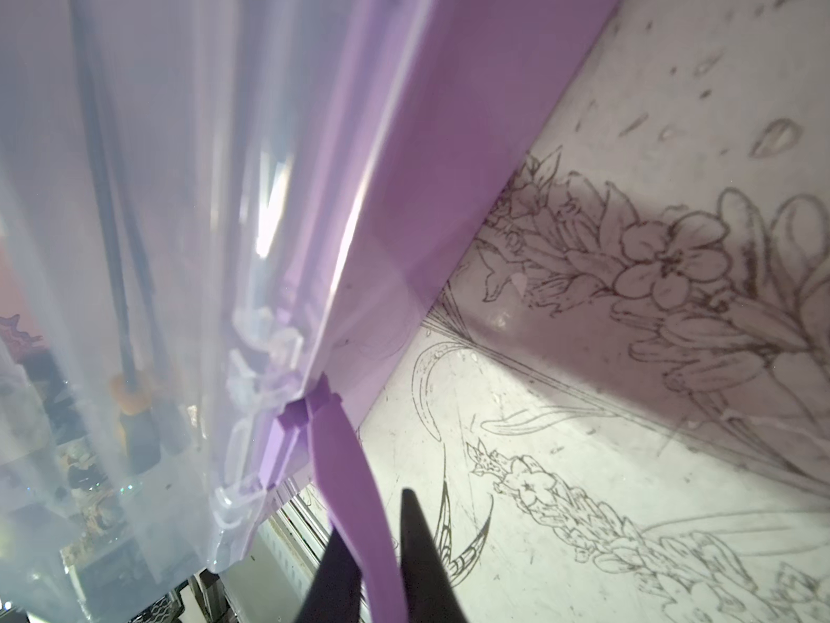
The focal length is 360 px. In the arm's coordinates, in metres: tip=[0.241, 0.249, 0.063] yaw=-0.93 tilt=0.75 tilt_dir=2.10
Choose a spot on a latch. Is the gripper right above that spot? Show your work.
Latch: at (352, 493)
Spot straight below the gripper: (484, 409)
Offset right in the picture ≈ 0.005 m, ignoring height (the point only appears left of the landing spot because of the viewpoint)
Offset up in the picture ≈ 0.023 m, ignoring height (the point only appears below the landing spot because of the viewpoint)
Picture right, in the arm's axes = (cos(yaw), sin(yaw)) = (cos(-0.93), sin(-0.93)) = (0.598, -0.802)
Picture up, in the arm's axes = (-sin(yaw), cos(yaw)) = (0.802, 0.598)
Move = offset right × picture right + offset up × picture up = 0.005 × (0.598, -0.802) + 0.023 × (0.802, 0.598) = (0.021, 0.010) m
Target = tip + move = (0.241, 0.249) + (0.021, 0.010) = (0.262, 0.259) m
Distance to move = √(0.021² + 0.010²) = 0.023 m
Lined up (within 0.02 m)? 0.023 ≥ 0.02, so no
